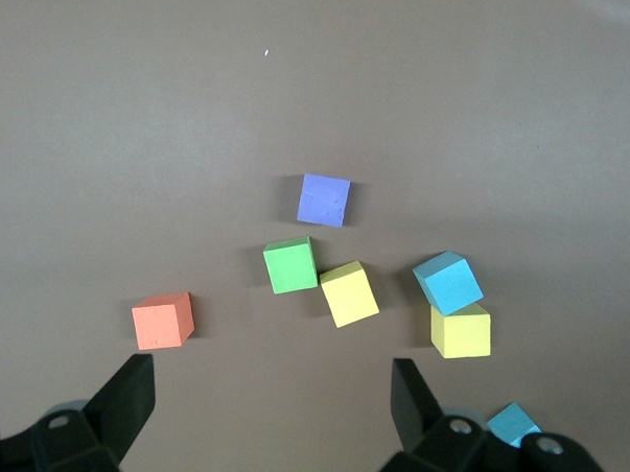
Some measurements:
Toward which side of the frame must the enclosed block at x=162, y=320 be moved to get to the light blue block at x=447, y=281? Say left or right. right
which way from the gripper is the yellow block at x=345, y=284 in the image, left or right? right
